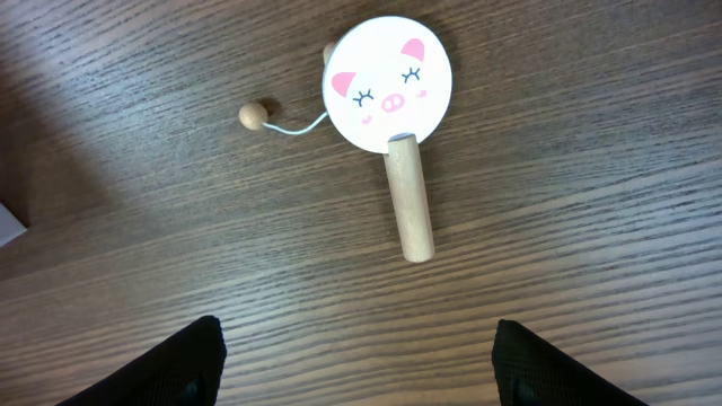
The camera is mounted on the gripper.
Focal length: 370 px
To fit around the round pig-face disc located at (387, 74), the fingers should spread 49 millimeters.
